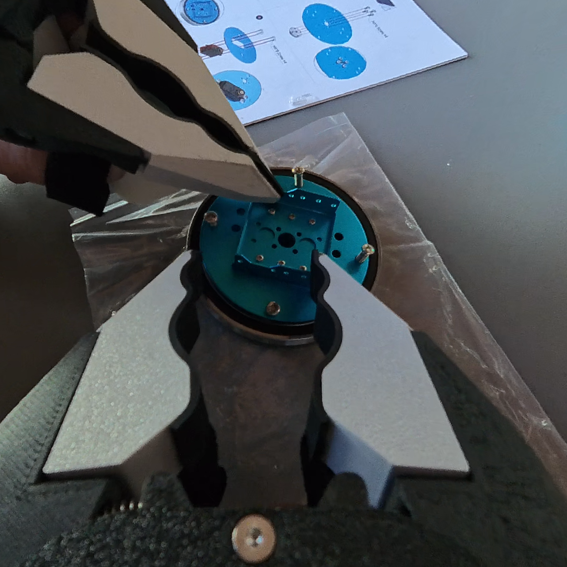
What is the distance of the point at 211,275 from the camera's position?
0.16m

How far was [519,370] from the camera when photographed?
6.63 inches

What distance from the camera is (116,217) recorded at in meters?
0.20

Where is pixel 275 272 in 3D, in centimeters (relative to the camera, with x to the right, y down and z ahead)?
(-0.5, -0.5, 15.8)

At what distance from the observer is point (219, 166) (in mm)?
144

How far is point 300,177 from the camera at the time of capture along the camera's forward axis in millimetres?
182

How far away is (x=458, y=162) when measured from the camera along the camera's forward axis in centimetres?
22.2

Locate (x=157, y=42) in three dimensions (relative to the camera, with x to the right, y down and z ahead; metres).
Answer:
(-0.050, -0.094, 0.138)

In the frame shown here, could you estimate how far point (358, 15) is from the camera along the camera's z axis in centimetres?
28.3

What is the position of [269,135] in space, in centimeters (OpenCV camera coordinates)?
(-1.0, -9.3, 22.7)

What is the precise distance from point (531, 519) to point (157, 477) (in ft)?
0.20

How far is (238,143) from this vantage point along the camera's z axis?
6.05 inches

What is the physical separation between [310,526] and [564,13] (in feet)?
1.30

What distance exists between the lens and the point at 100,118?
11.8 cm
